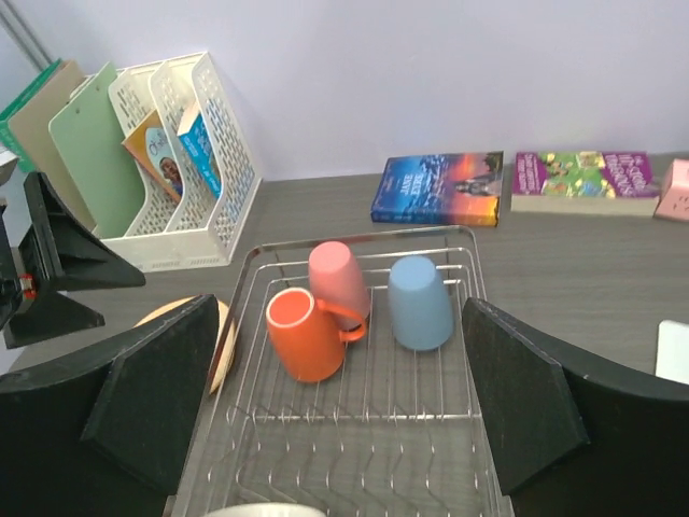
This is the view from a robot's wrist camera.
Prompt: Which direction, left or right, is a sideways-moving arm going if it passes over the light blue cup seen at column 420, row 302 before the orange mug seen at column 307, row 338?
Response: left

Prompt: Reading the scene left to right like a line of text, which comes first, the orange mug or the light blue cup seen at column 420, row 302?
Response: the orange mug

